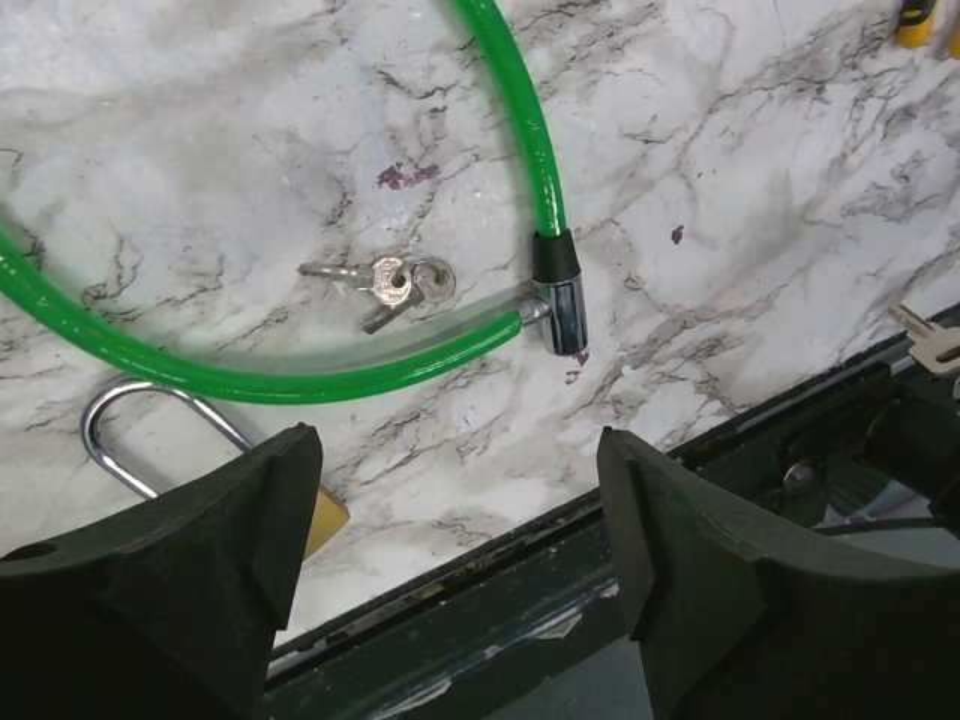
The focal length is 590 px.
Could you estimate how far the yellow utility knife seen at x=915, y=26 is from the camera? About 29.2 centimeters.
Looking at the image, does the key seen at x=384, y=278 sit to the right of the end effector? No.
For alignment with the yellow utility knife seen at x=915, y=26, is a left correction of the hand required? No.
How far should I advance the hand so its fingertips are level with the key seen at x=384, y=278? About 10.3 centimeters.
